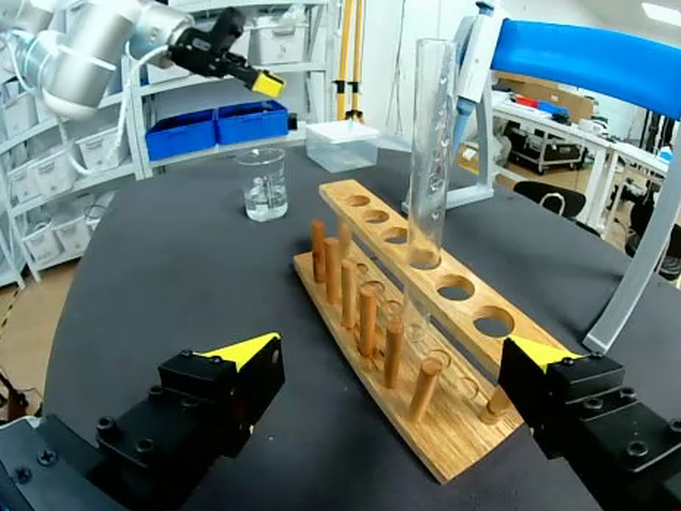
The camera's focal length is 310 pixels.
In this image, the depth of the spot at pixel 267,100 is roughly 2.003 m.
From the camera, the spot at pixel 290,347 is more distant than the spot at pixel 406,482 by 0.093 m.
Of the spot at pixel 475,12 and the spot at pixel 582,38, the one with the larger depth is the spot at pixel 475,12.
